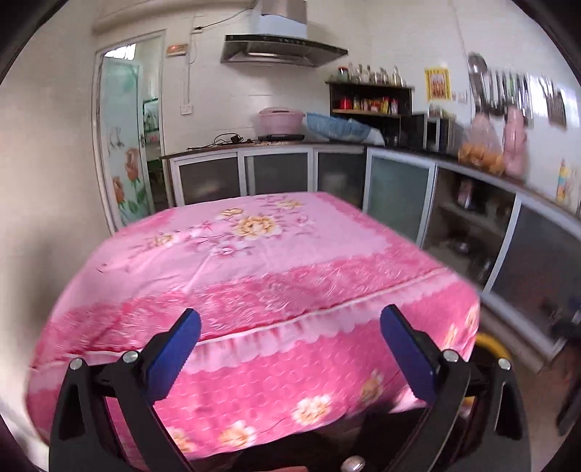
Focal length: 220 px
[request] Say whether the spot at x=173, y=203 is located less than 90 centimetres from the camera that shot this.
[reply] No.
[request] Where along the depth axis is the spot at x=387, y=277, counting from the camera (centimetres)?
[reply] 39.0 centimetres.
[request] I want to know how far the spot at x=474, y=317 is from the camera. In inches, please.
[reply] 12.2 inches.
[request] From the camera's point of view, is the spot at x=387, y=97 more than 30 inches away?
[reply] Yes.
